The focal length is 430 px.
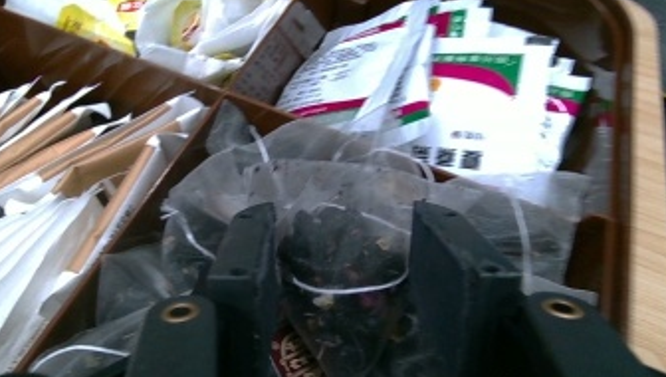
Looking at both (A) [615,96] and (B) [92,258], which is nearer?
(B) [92,258]

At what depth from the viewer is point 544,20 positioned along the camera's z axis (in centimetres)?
20.9

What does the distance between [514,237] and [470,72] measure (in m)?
0.078

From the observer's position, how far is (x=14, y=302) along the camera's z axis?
100 mm

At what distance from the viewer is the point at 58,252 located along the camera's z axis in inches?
4.23

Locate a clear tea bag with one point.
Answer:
[337,243]

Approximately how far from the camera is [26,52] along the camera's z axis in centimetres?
16.1

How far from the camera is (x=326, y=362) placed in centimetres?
10.0

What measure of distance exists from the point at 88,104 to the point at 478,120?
0.148m

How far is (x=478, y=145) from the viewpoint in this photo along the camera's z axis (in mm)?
160

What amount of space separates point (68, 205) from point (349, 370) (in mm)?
87

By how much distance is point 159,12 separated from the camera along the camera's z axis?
0.164 m

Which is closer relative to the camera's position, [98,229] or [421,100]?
[98,229]

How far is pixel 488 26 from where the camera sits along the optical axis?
0.625ft

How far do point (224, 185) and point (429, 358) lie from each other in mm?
60

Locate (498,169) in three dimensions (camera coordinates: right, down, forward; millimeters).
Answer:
(58, -6, 155)

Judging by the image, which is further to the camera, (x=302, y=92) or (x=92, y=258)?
(x=302, y=92)

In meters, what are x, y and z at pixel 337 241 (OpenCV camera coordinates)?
(0.001, 0.011, 0.093)
